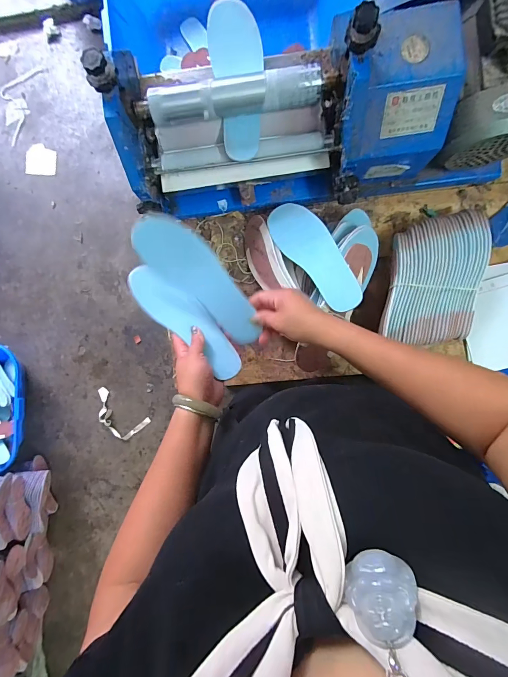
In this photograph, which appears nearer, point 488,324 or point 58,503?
point 488,324

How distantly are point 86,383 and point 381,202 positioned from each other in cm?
130.7

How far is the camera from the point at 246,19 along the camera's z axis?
518 mm

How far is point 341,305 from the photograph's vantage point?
1.802 feet

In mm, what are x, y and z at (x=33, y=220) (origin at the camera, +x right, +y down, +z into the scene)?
(-967, -519, 1431)

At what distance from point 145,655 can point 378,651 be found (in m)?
0.110

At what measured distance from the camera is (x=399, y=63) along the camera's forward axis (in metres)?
0.460

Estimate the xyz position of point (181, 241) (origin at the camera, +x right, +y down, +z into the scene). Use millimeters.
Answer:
(-106, -140, 478)

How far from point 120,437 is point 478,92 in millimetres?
1498

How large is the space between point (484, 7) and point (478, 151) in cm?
18.5

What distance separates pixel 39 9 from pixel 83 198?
0.794 meters

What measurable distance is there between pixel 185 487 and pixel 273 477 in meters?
0.228

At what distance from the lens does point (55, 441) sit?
1.418 metres

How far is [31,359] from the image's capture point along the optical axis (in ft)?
4.572

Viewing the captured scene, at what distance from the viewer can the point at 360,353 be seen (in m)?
0.409

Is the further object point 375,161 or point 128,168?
point 375,161

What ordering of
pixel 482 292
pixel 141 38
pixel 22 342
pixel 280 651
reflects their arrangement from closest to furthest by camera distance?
1. pixel 280 651
2. pixel 482 292
3. pixel 141 38
4. pixel 22 342

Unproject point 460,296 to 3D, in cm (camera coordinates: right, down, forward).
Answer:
(36.5, -7.5, 60.4)

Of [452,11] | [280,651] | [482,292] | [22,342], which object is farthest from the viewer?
[22,342]

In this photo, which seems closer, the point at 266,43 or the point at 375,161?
the point at 375,161

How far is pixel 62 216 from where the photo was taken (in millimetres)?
1414

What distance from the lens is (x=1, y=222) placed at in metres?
1.439

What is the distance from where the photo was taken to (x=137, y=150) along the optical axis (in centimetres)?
52.5
